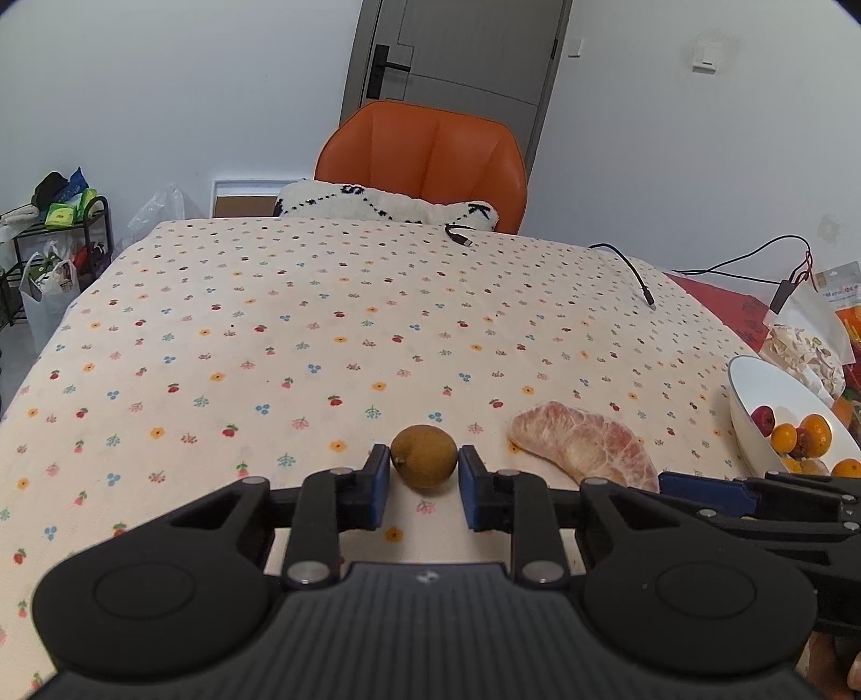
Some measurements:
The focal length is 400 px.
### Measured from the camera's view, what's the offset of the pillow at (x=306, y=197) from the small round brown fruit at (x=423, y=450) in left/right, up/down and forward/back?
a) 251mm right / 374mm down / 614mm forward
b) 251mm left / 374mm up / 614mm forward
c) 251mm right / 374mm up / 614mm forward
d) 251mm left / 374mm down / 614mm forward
b)

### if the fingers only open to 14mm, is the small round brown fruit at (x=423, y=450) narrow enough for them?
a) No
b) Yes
a)

